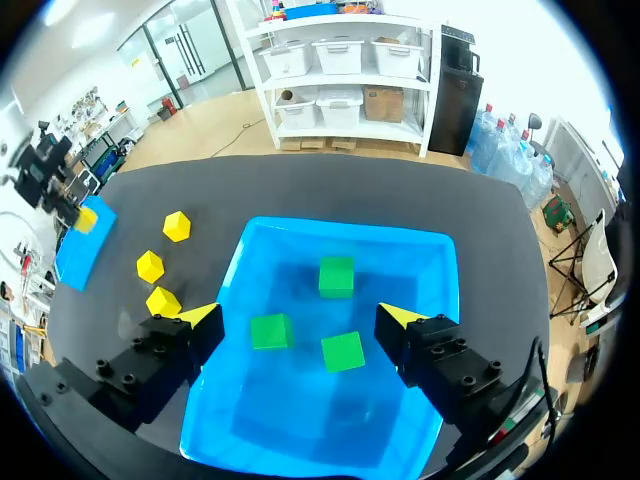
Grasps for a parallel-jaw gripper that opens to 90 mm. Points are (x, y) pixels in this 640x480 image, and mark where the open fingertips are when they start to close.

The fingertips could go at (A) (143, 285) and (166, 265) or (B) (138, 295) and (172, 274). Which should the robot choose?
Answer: A

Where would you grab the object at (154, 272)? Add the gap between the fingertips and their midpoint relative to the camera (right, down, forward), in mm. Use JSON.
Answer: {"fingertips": [[143, 280], [164, 259]], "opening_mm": 54, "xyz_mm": [-228, 55, 249]}

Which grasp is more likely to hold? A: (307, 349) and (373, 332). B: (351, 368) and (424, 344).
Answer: A

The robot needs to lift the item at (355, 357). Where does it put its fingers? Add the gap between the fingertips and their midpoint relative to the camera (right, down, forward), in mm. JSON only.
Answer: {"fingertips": [[314, 357], [372, 345]], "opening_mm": 52, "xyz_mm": [32, 104, 162]}

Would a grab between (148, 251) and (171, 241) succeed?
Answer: No

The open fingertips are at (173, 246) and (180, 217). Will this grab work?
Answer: Yes

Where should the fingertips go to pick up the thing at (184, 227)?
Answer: [[164, 236], [197, 221]]

